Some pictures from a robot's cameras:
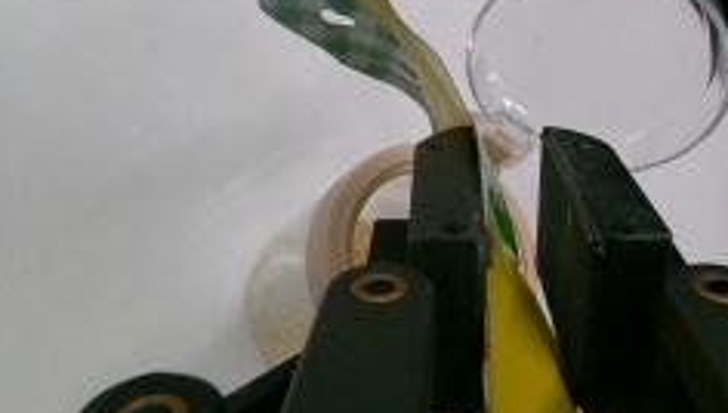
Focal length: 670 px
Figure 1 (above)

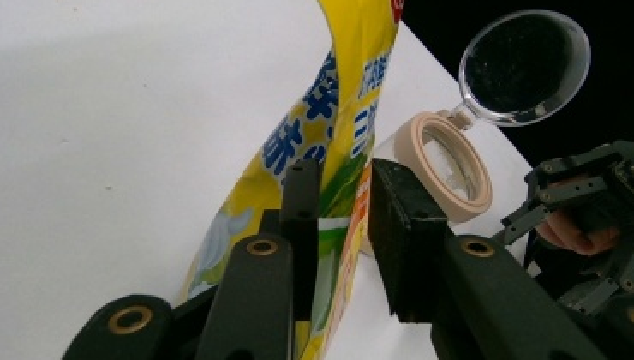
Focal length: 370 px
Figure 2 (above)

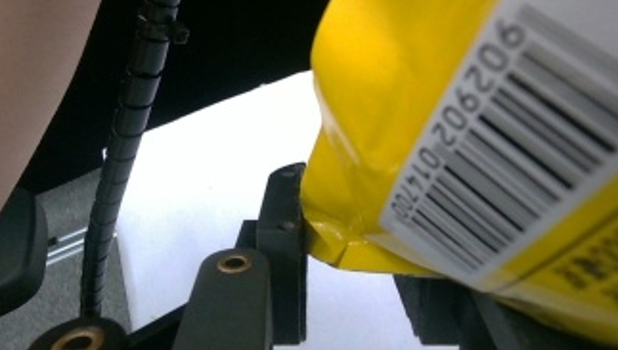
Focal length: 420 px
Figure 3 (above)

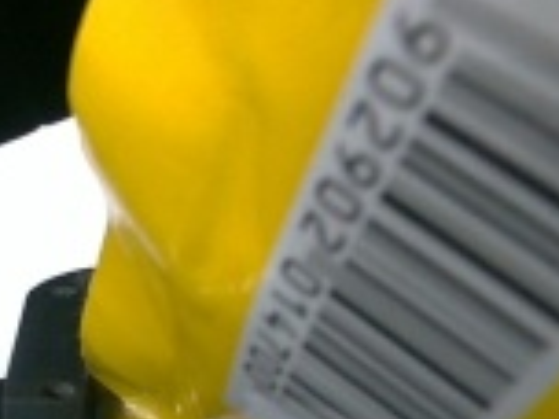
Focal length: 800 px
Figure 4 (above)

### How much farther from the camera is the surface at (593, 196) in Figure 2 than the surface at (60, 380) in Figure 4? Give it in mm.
171 mm

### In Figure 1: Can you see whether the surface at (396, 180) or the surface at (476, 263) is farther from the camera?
the surface at (396, 180)

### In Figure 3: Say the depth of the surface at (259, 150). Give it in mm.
313 mm

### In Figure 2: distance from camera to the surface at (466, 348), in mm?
68 mm

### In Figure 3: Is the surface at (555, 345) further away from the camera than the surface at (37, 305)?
no

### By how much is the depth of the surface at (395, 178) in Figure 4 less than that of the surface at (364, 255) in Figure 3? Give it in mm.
30 mm

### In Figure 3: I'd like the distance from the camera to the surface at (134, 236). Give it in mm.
275 mm

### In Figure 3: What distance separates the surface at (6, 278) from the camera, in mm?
191 mm

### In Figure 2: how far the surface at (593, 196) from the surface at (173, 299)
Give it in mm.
276 mm

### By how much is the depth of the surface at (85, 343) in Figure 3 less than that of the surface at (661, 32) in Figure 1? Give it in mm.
120 mm

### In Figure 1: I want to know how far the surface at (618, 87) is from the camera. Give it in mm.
205 mm

